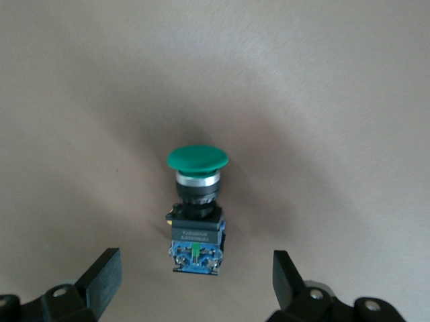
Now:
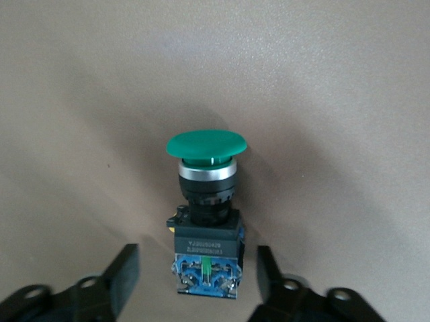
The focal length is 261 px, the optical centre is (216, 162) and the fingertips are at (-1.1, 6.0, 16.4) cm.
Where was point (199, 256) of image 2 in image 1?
[190, 242]
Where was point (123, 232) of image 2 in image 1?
[128, 219]
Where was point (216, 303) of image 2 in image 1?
[203, 278]
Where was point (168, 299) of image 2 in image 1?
[166, 274]
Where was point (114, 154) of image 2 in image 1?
[117, 152]
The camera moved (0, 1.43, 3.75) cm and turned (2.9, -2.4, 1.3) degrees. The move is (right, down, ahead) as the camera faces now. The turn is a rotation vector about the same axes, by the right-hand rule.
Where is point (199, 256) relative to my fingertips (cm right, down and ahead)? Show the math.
In image 1: (190, 242)
Lens distortion: small
With the camera's turn undone = (190, 242) rotated by (-2.9, 2.4, -1.3) degrees = (203, 257)
Disparity in x = 203 - 199 = 4 px, too small to triangulate
Depth ≈ 13.0 cm
Right of the camera = (x - centre x) · depth / focal length = (199 - 216) · 13.0 / 261 = -0.8 cm
Down from the camera = (y - centre y) · depth / focal length = (256 - 162) · 13.0 / 261 = 4.7 cm
Offset = (right, down, depth) - fingertips = (-0.8, 4.7, 13.0) - (-1.1, 6.0, 16.4) = (0.3, -1.3, -3.4) cm
Between the fingers? maybe
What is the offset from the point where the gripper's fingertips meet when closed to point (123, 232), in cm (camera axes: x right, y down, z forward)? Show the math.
In image 1: (128, 219)
Lens distortion: small
With the camera's turn undone = (128, 219) rotated by (-2.9, 2.4, -1.3) degrees = (140, 234)
Disparity in x = 140 - 123 = 17 px
Pixels from centre = 140 - 216 = -76 px
Depth = (focal length · move right - pixels from centre · move ahead) / disparity = (261 · 0 - (-76) · 3.75) / 17 = (0 - (-285)) / 17 = 285 / 17 = 16.8 cm
Right of the camera = (x - centre x) · depth / focal length = (123 - 216) · 16.8 / 261 = -6.0 cm
Down from the camera = (y - centre y) · depth / focal length = (232 - 162) · 16.8 / 261 = 4.5 cm
Offset = (right, down, depth) - fingertips = (-6.0, 4.5, 16.8) - (-1.1, 6.0, 16.4) = (-4.9, -1.5, 0.4) cm
Between the fingers? maybe
